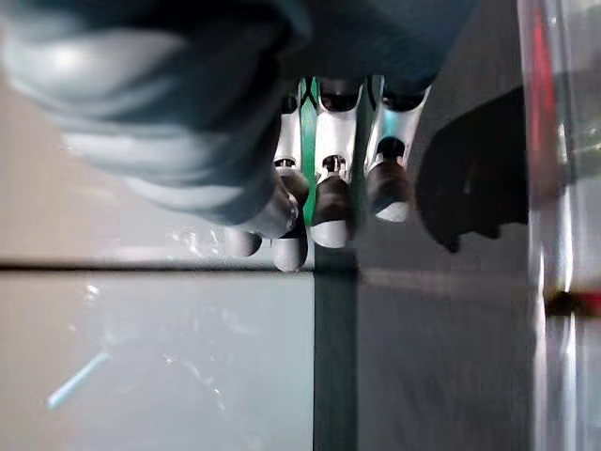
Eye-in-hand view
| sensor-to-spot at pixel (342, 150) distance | 14.1cm. |
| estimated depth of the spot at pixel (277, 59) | 6.7cm. |
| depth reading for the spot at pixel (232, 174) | 6.8cm. |
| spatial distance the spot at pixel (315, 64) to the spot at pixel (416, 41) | 2.4cm. |
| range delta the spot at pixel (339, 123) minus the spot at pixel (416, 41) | 6.2cm. |
